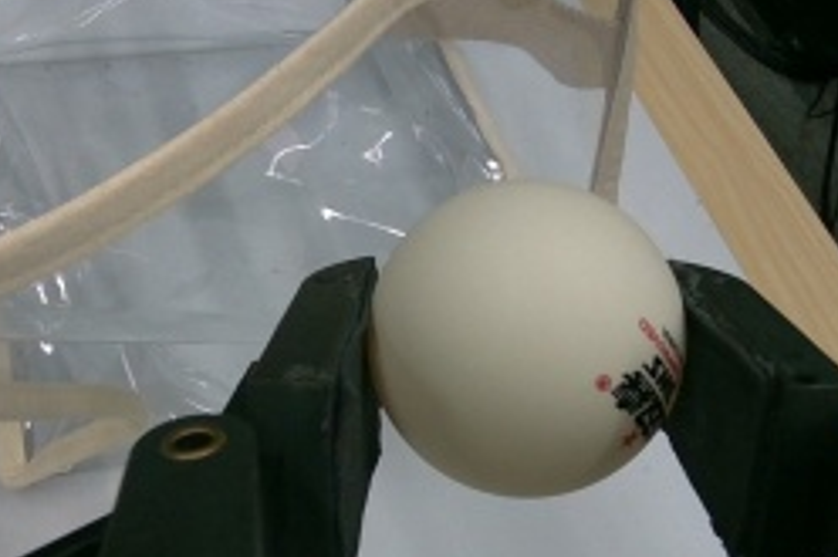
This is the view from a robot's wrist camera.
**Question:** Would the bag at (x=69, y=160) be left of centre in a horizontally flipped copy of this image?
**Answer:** No.

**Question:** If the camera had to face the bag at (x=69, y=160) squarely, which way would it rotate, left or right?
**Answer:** Left.

